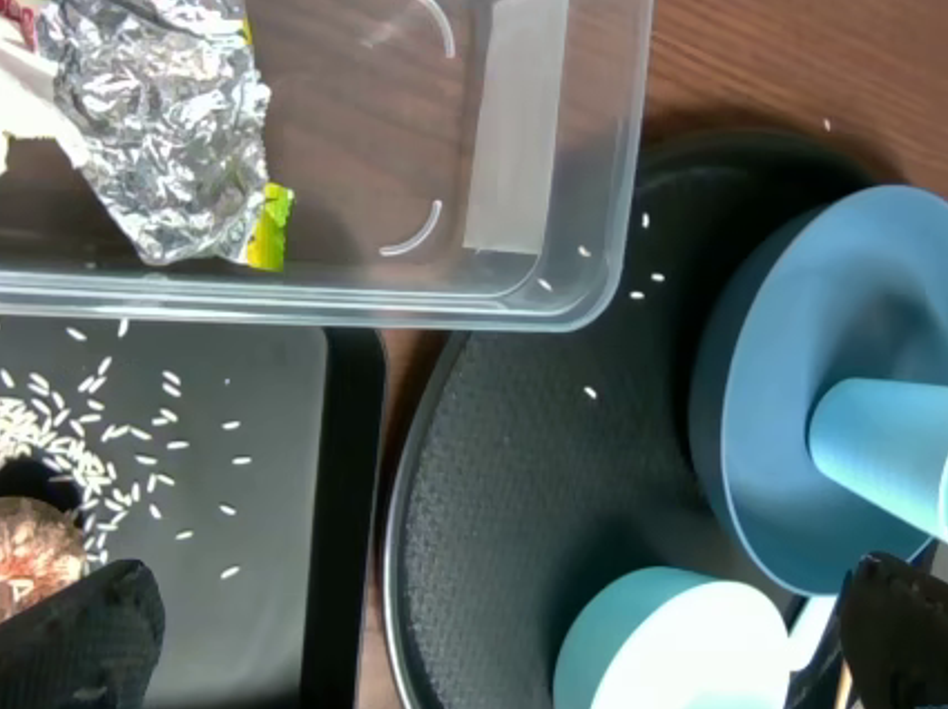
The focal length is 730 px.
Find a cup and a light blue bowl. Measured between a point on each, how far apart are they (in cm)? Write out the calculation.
Cup: at (926, 447), depth ≈ 32.5 cm
Light blue bowl: at (862, 295), depth ≈ 39.5 cm
Difference across the image ≈ 7.3 cm
Depth difference = 39.5 - 32.5 = 7.0 cm
Total distance = √(difference across the image² + depth difference²) = √(7.3² + 7.0²) = 10.1 cm
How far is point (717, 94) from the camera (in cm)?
34.0
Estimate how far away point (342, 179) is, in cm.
26.4
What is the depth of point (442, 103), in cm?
27.7
